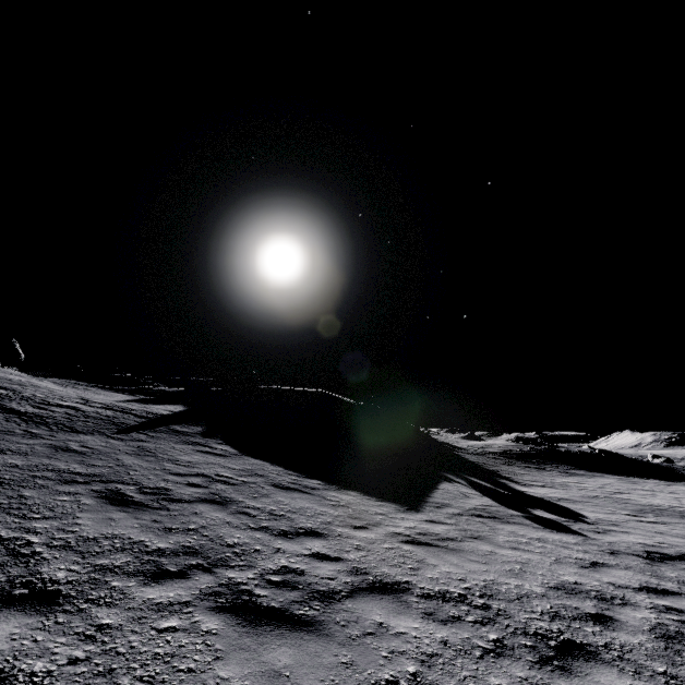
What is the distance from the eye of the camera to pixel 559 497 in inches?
610

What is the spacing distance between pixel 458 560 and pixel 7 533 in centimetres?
693

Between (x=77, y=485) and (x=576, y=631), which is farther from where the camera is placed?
(x=77, y=485)

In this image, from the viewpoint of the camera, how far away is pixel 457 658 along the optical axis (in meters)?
3.53

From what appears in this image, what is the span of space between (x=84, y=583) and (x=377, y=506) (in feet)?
22.6

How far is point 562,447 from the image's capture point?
152 feet

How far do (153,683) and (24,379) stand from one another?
29.9 m

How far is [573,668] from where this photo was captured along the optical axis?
3.63m

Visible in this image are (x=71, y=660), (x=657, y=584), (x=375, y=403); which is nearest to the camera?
(x=71, y=660)

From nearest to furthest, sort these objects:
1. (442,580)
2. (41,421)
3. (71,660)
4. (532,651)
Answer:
(71,660), (532,651), (442,580), (41,421)

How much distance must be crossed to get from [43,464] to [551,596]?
33.4 ft

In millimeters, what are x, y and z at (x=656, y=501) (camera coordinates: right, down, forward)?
(16160, 8251, 18056)

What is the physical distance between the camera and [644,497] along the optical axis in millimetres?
18852

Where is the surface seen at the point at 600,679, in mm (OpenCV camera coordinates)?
(2600, 3408, 3516)

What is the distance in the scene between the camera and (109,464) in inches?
340

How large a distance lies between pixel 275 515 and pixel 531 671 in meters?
4.99

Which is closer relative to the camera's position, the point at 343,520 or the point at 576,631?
the point at 576,631

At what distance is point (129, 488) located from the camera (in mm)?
7241

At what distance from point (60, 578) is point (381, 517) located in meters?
6.32

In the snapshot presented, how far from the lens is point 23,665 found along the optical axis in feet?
8.83

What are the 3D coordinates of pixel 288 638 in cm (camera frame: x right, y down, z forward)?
(-54, 298, 347)

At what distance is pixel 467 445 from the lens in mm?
45709

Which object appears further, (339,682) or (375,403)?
(375,403)
